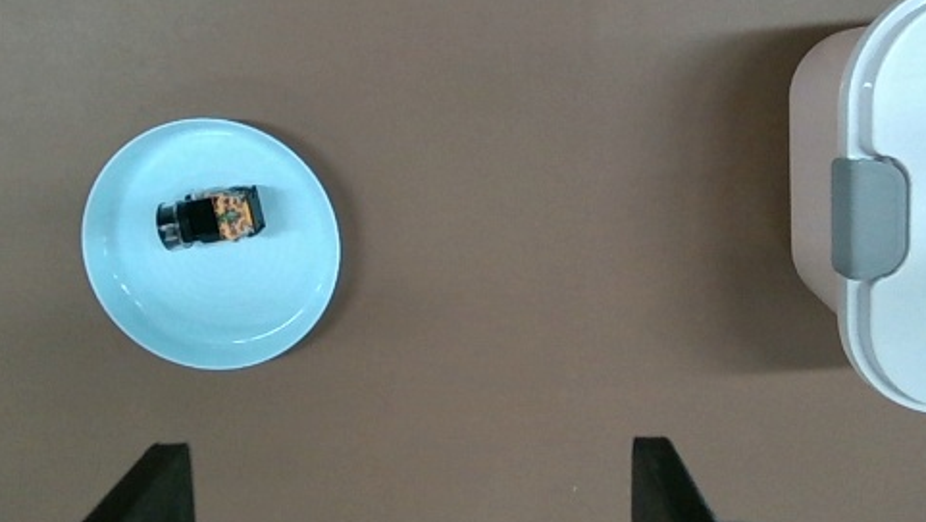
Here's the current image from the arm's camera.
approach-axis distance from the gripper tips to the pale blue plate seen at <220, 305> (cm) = 38.6
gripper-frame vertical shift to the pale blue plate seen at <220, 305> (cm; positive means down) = 7.0
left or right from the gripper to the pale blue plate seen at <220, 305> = left
